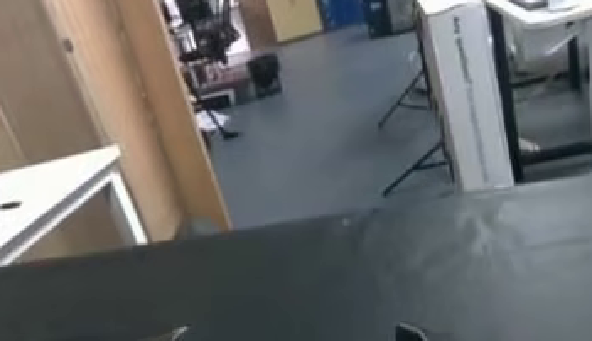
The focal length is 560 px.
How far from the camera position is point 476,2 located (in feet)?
3.819

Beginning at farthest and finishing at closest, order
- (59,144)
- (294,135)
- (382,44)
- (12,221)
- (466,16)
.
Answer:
(382,44), (294,135), (59,144), (466,16), (12,221)

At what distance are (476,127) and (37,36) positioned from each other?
1579 mm

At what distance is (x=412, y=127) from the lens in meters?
3.302

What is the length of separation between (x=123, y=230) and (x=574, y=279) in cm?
115.0

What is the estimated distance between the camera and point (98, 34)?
2218 millimetres

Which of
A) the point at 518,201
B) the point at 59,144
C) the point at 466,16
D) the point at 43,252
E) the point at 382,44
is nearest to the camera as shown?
the point at 518,201

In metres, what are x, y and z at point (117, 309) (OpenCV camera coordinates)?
(-0.189, 0.146, 0.566)

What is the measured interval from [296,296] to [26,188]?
939mm

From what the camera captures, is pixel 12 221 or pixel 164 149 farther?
pixel 164 149

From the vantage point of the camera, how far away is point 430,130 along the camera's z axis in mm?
3151

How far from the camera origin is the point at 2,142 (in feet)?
7.586

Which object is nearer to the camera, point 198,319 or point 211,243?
point 198,319

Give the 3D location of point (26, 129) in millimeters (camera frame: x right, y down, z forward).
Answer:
(-1112, -169, 2236)

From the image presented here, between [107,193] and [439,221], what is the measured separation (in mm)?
989

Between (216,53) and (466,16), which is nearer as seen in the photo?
(466,16)

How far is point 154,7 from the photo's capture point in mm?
2098

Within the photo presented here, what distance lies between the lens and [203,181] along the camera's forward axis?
7.809 feet

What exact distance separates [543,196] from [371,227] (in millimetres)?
166

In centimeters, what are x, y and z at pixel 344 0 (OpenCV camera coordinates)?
(58.4, -205.9, 697.2)

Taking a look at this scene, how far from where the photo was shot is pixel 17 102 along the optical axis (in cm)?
218.5

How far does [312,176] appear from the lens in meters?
3.035

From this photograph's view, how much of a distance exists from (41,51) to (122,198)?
3.211 ft
